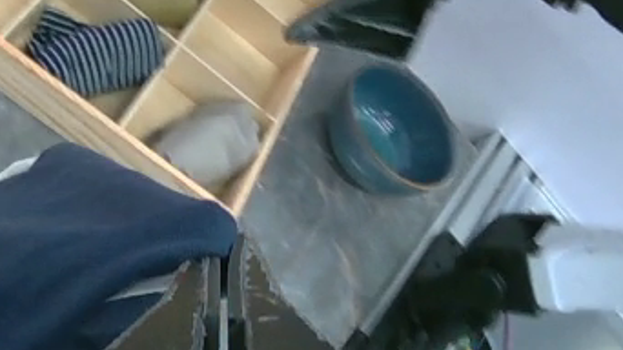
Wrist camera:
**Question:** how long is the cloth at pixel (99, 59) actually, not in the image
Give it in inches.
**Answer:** I'd put the cloth at pixel (99, 59) at 4.1 in.

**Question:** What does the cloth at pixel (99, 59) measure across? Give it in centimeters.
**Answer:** About 5.3 cm, judging by the image.

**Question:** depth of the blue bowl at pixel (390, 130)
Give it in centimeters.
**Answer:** Looks like 74.2 cm.

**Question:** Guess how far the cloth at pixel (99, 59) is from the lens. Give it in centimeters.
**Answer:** It's about 54.5 cm away.

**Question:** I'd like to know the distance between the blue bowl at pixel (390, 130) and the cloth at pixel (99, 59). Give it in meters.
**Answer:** Looks like 0.334 m.

